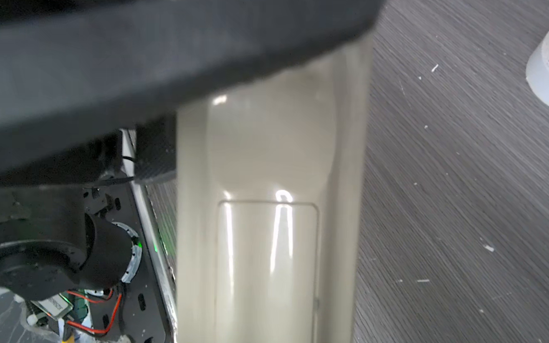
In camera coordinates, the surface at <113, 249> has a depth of 243 millimeters.
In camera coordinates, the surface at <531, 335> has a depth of 201 millimeters.
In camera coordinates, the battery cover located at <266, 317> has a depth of 63 millimeters.
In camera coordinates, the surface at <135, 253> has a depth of 270 millimeters.
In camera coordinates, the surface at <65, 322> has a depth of 239 millimeters.
